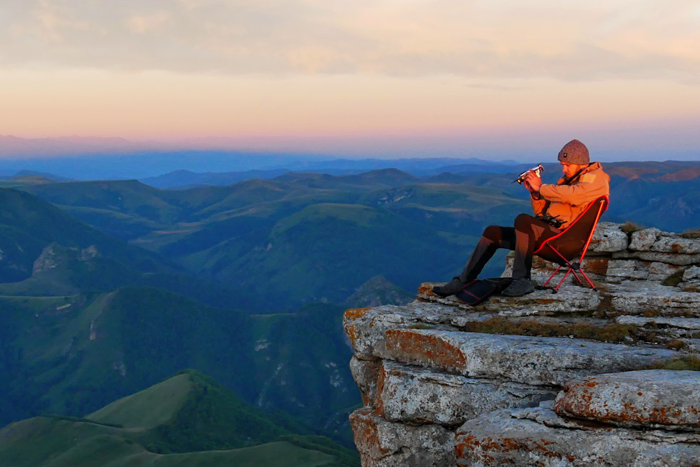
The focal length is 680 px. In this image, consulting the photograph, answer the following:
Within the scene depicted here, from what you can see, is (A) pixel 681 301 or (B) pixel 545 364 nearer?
(B) pixel 545 364

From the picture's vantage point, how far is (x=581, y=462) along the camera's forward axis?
1008 cm

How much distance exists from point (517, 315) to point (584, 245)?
294cm

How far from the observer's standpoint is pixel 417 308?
1781 centimetres

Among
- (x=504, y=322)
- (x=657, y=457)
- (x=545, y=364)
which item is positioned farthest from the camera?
(x=504, y=322)

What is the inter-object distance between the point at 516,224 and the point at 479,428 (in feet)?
21.7

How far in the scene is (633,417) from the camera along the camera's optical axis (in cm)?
1008

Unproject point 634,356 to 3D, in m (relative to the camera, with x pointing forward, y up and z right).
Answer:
(12.88, -2.45, 5.64)

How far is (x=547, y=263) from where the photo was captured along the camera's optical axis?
21456 millimetres

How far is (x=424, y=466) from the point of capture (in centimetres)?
1407

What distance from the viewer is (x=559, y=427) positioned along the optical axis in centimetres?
1053

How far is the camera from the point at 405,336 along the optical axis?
1509 centimetres

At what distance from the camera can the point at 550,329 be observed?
14973mm

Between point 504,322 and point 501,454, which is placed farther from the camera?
point 504,322

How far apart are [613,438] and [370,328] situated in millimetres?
7334

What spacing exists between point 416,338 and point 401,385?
1252 mm

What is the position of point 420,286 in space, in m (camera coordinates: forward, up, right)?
(19.85, -1.65, 2.15)

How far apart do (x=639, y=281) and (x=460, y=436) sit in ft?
39.5

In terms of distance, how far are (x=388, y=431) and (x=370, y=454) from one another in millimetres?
902

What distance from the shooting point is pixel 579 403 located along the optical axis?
10.6 metres

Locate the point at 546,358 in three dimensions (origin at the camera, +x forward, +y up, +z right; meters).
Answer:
(12.97, -2.49, 3.91)

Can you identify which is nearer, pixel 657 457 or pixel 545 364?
pixel 657 457

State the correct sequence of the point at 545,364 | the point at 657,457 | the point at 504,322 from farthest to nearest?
1. the point at 504,322
2. the point at 545,364
3. the point at 657,457
